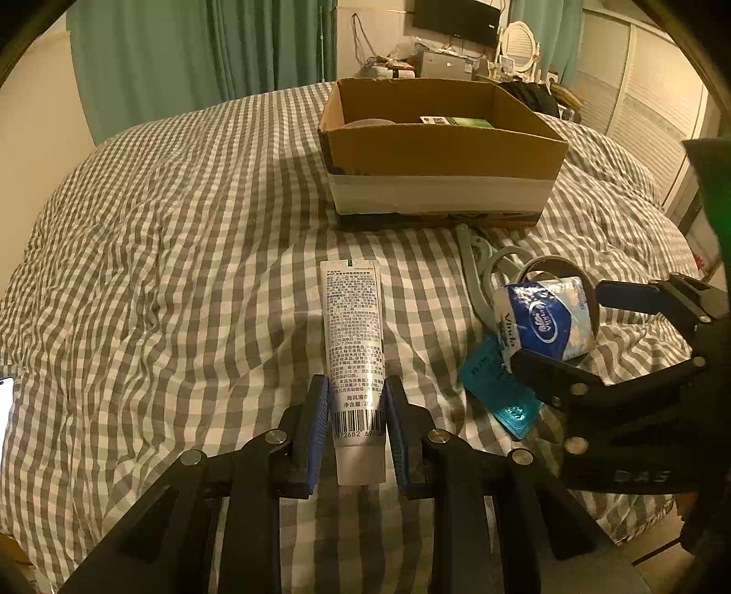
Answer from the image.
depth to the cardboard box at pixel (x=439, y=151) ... 18.8 cm
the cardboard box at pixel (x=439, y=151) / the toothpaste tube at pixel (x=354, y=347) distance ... 16.9 cm
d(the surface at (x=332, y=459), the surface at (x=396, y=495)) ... 3.5 cm
